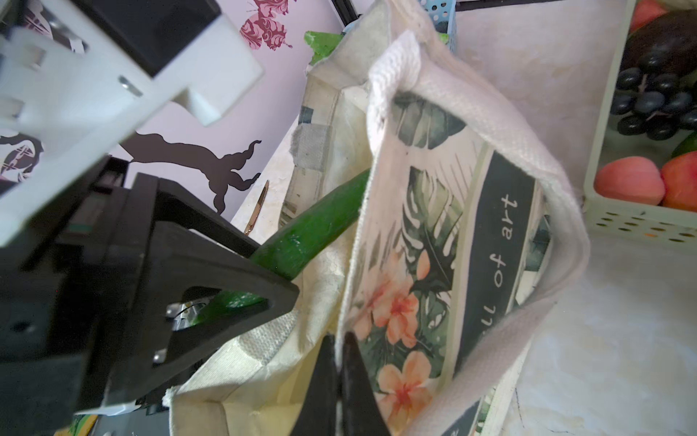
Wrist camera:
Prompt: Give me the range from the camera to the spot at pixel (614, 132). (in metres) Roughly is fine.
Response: roughly 0.26 metres

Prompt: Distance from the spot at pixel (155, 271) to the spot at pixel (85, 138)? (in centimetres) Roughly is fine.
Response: roughly 4 centimetres

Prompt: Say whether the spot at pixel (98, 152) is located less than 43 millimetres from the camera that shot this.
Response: no

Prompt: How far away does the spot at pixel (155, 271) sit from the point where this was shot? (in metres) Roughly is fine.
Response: roughly 0.08 metres

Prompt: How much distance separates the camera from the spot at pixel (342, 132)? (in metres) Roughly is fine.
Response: roughly 0.22 metres

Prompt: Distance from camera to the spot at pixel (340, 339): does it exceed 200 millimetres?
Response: no

